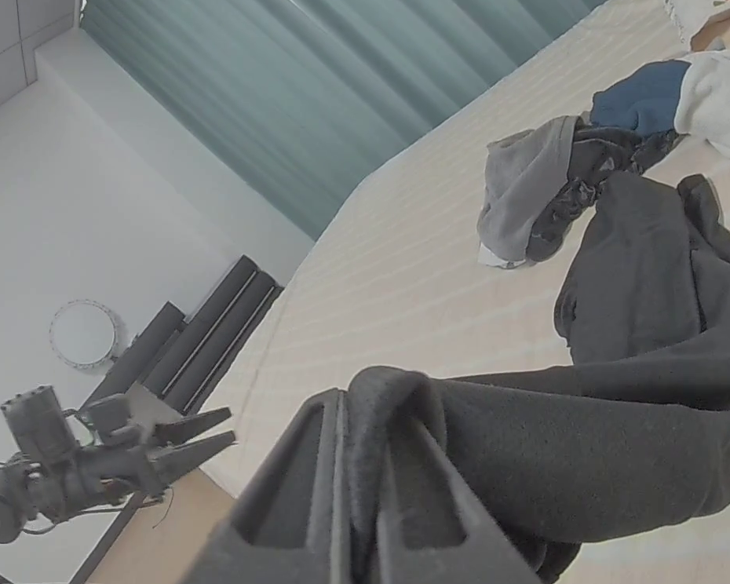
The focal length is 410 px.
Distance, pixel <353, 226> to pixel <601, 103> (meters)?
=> 1.11
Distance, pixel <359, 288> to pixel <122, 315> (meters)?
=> 2.50
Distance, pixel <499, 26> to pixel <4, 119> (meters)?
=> 3.68
